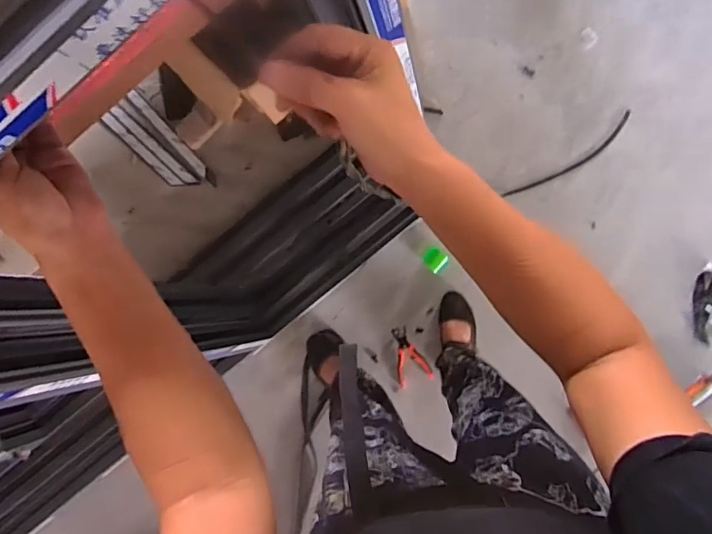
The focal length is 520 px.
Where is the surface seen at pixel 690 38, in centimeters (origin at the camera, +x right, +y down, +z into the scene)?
(90.6, -61.8, 138.2)

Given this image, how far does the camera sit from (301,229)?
57.00 inches

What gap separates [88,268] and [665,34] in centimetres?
157.8

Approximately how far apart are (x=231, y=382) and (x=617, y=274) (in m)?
1.083

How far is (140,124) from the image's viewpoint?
1.488m

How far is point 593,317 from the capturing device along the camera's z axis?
14.66 inches

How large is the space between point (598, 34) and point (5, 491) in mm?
2264

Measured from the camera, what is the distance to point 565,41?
139.6cm

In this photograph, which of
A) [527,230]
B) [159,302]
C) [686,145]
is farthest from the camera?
[686,145]

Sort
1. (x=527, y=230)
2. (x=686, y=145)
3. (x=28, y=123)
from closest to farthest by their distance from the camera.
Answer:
(x=28, y=123)
(x=527, y=230)
(x=686, y=145)

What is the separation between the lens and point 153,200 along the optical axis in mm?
1516

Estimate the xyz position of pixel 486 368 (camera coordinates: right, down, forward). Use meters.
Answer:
(0.230, 0.180, 0.906)

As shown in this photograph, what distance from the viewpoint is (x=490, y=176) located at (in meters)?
1.441

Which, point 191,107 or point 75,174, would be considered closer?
point 75,174

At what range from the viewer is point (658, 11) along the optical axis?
4.504 feet

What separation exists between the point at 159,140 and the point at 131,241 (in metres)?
0.306

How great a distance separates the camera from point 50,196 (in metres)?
0.367

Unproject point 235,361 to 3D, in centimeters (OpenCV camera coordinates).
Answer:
(-32.8, 25.9, 140.8)

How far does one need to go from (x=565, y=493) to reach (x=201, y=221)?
124.6 centimetres

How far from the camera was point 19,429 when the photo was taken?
56.73 inches

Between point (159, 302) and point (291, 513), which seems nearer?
point (159, 302)

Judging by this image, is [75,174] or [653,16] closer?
[75,174]

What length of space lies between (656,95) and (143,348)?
1463 millimetres
